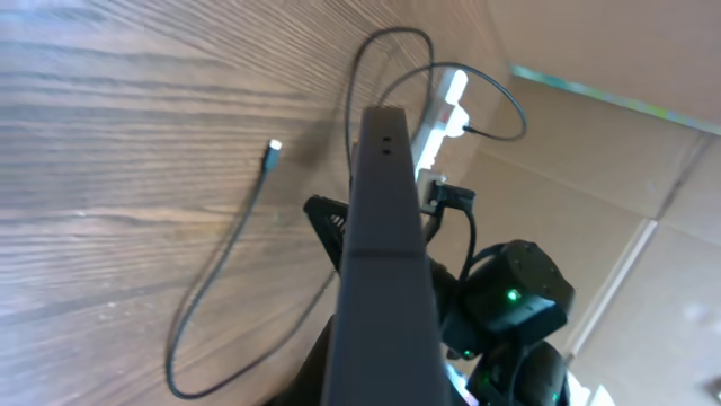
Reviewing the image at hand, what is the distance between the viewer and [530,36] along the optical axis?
0.708 m

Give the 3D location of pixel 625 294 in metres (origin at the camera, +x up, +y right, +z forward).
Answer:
(-0.216, 0.625, 0.858)

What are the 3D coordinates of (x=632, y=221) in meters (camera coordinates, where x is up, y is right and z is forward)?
(-0.042, 0.633, 0.848)

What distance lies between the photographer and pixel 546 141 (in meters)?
0.932

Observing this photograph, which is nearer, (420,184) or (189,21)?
(189,21)

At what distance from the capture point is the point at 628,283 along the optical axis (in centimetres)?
85.6

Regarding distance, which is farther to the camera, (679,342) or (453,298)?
(679,342)

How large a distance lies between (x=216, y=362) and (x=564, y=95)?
37.40 inches

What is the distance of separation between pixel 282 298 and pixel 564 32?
643 mm

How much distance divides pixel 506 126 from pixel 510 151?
0.223ft

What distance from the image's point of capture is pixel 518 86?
0.963m

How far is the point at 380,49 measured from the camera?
43.2 cm

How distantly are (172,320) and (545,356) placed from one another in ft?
1.142

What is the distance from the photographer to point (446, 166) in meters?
0.848

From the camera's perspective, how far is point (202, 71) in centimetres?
26.3

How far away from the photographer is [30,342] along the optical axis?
0.246 meters

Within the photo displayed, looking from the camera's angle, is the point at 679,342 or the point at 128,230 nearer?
the point at 128,230

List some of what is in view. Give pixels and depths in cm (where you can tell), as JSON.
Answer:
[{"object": "phone", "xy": [383, 259]}, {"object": "strip", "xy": [450, 99], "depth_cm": 62.2}]
